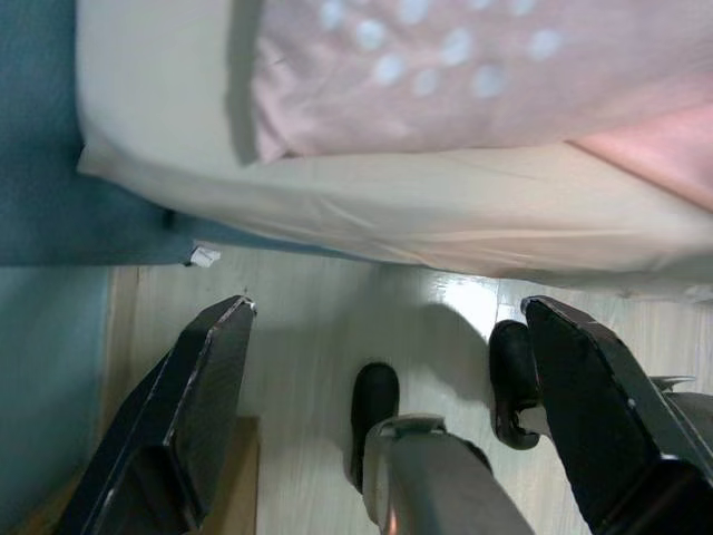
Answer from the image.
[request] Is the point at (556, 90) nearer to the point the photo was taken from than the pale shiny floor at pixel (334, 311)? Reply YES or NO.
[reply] YES
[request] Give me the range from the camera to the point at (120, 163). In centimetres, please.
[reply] 30.8 cm.
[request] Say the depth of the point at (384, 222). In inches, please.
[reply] Looks like 12.5 in.
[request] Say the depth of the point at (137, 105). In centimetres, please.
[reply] The depth is 27.1 cm.
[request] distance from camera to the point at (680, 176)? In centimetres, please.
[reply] Depth: 27.6 cm.
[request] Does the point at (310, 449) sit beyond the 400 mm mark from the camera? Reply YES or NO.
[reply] YES
